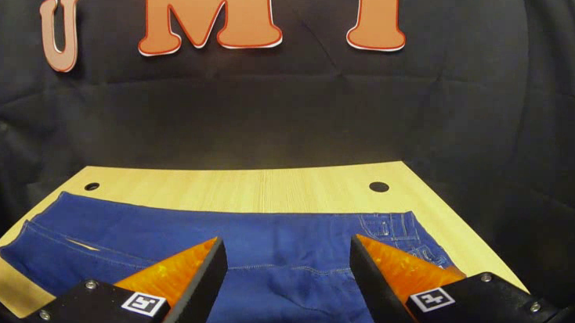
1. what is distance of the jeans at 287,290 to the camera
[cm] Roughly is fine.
Around 32 centimeters.
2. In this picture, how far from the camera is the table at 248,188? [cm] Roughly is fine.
I'd say 57 centimeters.
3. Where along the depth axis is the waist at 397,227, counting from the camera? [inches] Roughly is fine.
Roughly 17 inches from the viewpoint.
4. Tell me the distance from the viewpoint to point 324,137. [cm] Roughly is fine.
Close to 60 centimeters.
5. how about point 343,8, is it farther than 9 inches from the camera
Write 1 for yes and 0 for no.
1
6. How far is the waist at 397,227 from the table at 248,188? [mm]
It's about 336 millimeters.
